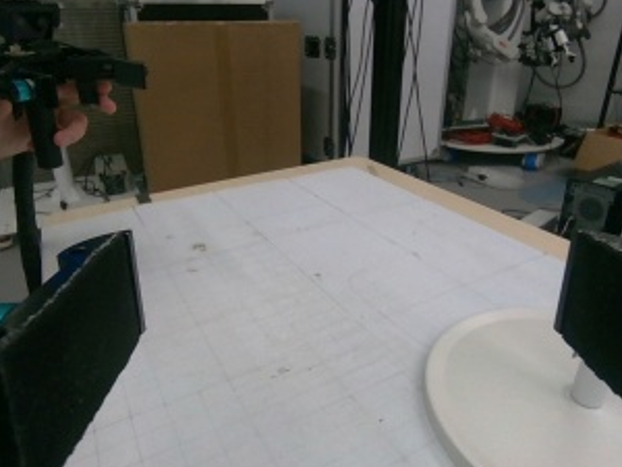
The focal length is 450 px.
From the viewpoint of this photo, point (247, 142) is 7 ft away.
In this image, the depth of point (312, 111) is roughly 8 ft.
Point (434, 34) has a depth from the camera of 8 ft.
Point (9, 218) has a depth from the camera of 7 ft.
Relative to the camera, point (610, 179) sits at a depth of 5 ft.
